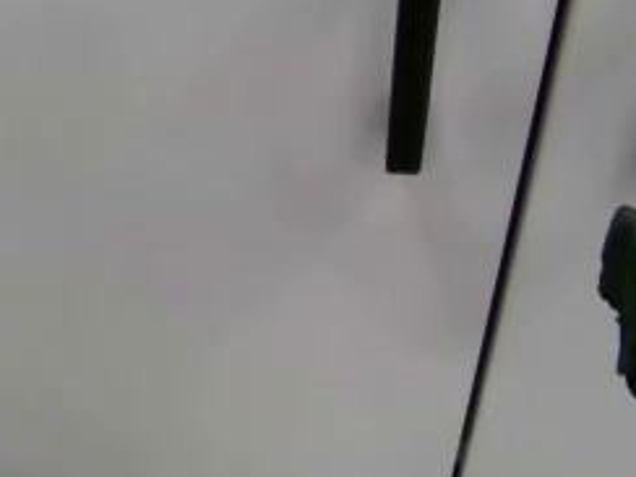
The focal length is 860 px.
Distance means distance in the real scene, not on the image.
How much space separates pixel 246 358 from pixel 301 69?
13.3 cm

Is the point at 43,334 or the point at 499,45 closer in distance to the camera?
the point at 499,45

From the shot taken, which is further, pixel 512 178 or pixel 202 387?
pixel 202 387

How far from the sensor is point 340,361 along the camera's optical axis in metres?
0.338

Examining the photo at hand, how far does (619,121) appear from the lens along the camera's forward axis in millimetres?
257

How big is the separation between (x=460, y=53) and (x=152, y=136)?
4.23 inches

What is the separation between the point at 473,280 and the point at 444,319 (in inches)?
0.84

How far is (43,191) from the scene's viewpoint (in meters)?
0.316

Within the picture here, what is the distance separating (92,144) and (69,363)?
0.405ft

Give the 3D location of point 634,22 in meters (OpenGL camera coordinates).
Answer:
(0.084, 0.058, -0.239)

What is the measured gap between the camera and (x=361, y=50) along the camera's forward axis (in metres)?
0.259

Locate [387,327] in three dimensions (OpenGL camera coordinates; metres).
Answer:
(0.025, -0.033, -0.322)

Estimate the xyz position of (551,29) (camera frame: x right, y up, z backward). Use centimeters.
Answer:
(6.4, 5.8, -24.4)

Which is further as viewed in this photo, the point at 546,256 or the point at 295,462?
the point at 295,462

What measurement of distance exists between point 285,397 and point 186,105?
0.138 meters

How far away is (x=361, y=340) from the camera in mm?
329

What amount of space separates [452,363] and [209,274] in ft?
0.321

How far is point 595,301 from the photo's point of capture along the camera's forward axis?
0.295m

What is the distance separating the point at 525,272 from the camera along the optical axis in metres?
0.294

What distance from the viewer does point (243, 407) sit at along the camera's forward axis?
368mm

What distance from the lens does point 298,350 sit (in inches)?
13.37
